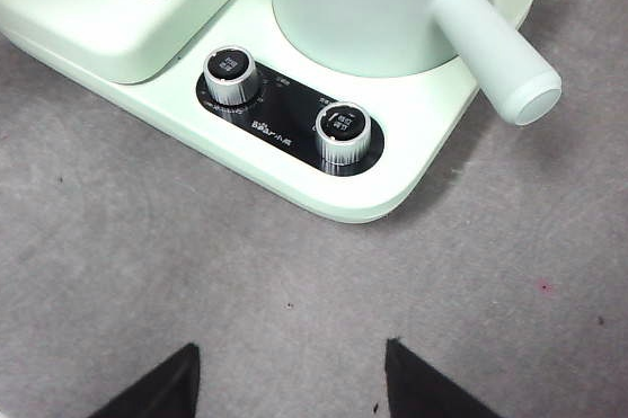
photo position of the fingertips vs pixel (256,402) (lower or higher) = higher
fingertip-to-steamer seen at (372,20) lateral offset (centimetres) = right: 4.7
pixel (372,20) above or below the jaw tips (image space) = above
